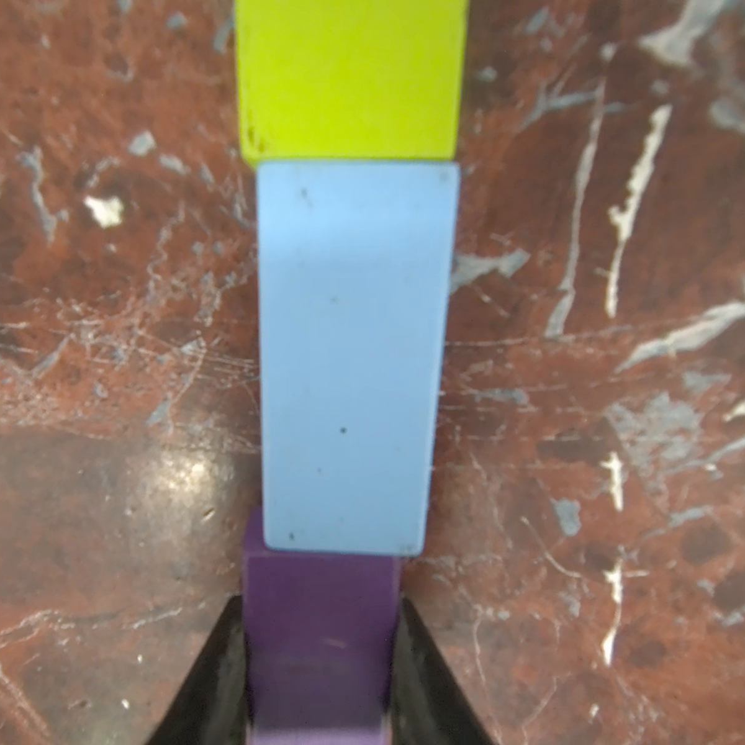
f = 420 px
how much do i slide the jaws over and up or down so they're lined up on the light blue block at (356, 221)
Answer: 5 mm right, then 79 mm up.
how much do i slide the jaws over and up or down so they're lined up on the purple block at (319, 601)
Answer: 0 mm left, then 17 mm up.
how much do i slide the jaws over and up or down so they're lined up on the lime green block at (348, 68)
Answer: 3 mm right, then 96 mm up.
